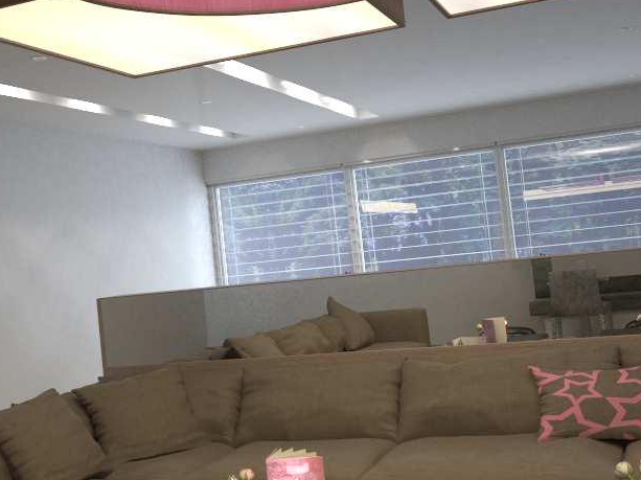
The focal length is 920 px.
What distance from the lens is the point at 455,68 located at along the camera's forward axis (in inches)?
298

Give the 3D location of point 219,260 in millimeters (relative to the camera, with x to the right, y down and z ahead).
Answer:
(-1247, 254, 11327)

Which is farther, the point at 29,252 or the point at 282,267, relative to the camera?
the point at 282,267

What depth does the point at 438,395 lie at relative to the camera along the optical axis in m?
3.44

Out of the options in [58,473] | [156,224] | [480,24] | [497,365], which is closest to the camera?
[58,473]

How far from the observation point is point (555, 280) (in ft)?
11.9

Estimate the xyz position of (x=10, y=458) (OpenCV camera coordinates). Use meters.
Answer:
(-1.03, 0.73, 3.07)

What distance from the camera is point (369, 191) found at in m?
10.8

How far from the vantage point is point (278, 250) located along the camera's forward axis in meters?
11.2

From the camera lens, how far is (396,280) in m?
3.84

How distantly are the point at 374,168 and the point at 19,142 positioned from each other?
14.1 ft

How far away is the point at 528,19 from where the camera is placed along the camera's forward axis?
6095 mm

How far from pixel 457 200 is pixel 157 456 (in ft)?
24.0

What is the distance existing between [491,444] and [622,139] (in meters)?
7.30

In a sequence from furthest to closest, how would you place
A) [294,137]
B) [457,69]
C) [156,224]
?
1. [294,137]
2. [156,224]
3. [457,69]

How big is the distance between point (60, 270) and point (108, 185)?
1.24m

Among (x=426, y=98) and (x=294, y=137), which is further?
(x=294, y=137)

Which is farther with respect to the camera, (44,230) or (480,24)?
(44,230)

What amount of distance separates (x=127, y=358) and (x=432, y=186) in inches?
264

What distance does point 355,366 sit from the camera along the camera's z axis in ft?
12.1

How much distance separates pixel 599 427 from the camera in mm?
3149

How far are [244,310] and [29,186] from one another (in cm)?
459

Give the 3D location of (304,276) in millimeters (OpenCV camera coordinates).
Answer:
(-190, 433, 11045)
